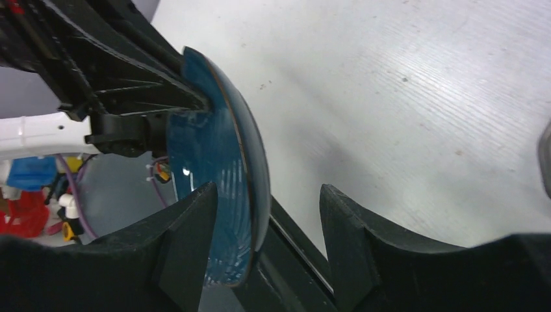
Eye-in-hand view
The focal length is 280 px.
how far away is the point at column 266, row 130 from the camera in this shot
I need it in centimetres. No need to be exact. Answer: Somewhere near 42 centimetres.
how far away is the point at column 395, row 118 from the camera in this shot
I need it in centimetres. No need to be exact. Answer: Somewhere near 31 centimetres.
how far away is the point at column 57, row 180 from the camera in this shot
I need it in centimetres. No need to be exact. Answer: Somewhere near 88 centimetres.
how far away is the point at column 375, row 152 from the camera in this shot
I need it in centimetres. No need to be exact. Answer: Somewhere near 32 centimetres.
